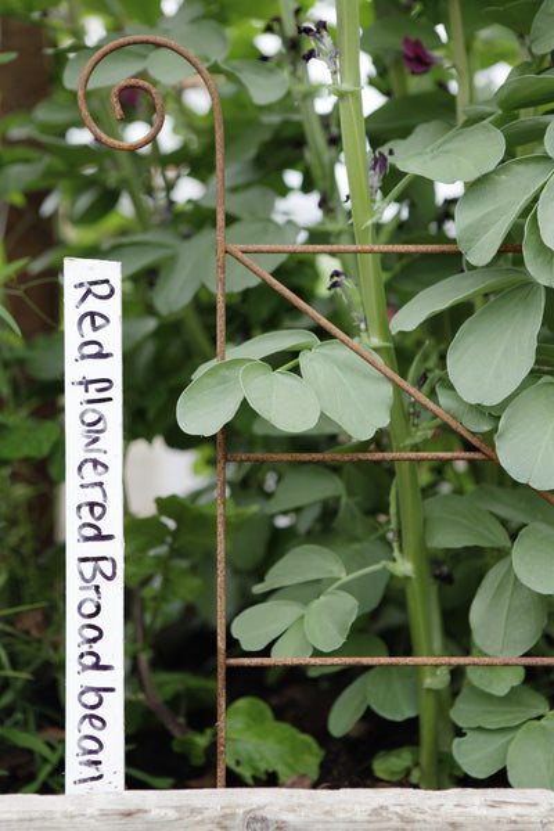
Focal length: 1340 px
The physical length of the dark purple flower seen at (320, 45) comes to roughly 1.1 inches.
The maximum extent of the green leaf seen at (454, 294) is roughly 2.7 inches.
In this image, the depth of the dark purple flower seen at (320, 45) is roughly 26.3 inches.
